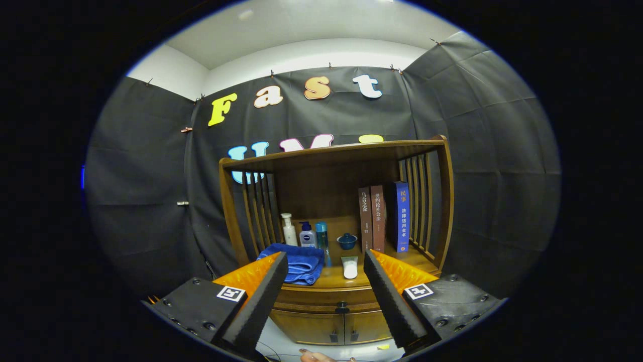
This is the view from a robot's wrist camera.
depth from camera for the blue lidded cup at (346, 241)
[inches]
The range from the camera to the blue lidded cup at (346, 241) is 22.4 inches.
depth from camera for the countertop at (334, 277)
[inches]
The range from the camera to the countertop at (334, 277) is 15.5 inches.
depth from camera for the folded blue towel at (296, 264)
[inches]
The range from the camera to the folded blue towel at (296, 264) is 15.6 inches.
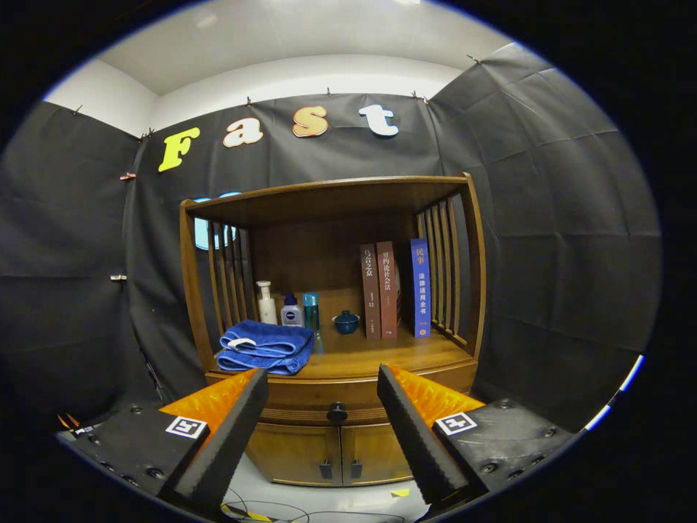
depth from camera for the drawer knob at (337, 413)
[inches]
The range from the camera to the drawer knob at (337, 413) is 12.5 inches.
depth from camera for the spot at pixel (318, 188)
[inches]
The range from the camera to the spot at pixel (318, 188) is 15.6 inches.
depth from camera for the folded blue towel at (267, 346)
[inches]
The range from the camera to the folded blue towel at (267, 346) is 16.6 inches.
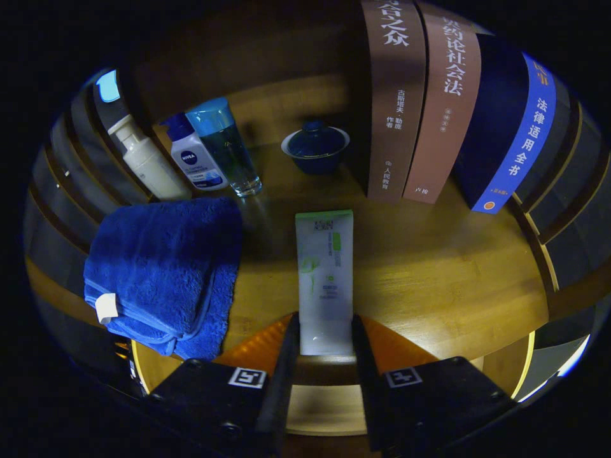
depth from camera for the blue lidded bowl at (316, 147)
[inches]
The range from the camera to the blue lidded bowl at (316, 147) is 7.9 inches.
depth from camera for the folded blue towel at (168, 270)
[inches]
The range from the camera to the folded blue towel at (168, 270) is 5.0 inches.
depth from camera for the blue-capped white bottle at (193, 156)
[inches]
The range from the camera to the blue-capped white bottle at (193, 156) is 8.1 inches.
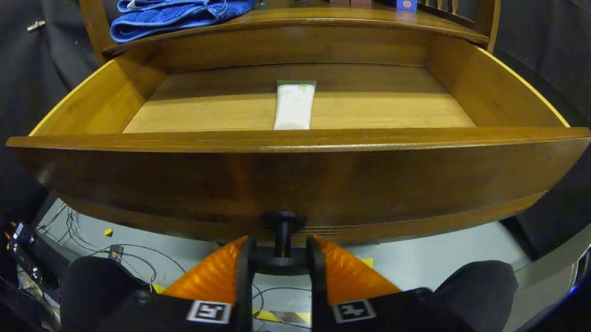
depth from camera for the white plastic tube at (294, 104)
[inches]
The range from the camera to the white plastic tube at (294, 104) is 10.9 inches.
depth from camera for the small dark round drawer knob at (282, 226)
[inches]
The range from the camera to the small dark round drawer knob at (282, 226) is 5.1 inches.
depth from camera for the wooden drawer at (293, 176)
[inches]
The range from the camera to the wooden drawer at (293, 176) is 4.4 inches.
